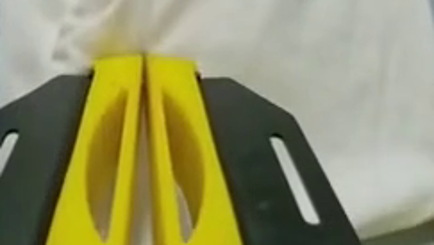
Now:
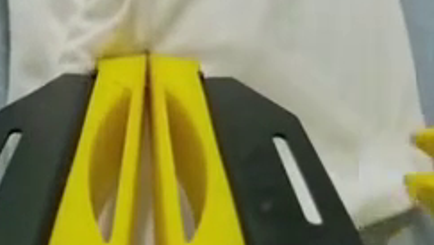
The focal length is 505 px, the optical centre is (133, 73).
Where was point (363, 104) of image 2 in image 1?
[380, 114]
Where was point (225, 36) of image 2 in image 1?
[225, 37]
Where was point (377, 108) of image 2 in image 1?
[397, 119]
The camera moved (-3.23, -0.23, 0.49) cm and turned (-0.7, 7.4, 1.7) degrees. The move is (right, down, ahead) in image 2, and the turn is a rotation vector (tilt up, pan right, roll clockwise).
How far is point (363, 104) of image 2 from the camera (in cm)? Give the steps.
Match in image 1: (380, 114)
Lens distortion: too large to triangulate
Estimated depth ≈ 31.0 cm
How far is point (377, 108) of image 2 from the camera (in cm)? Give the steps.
Match in image 1: (397, 119)
Lens distortion: too large to triangulate
Estimated depth ≈ 32.1 cm
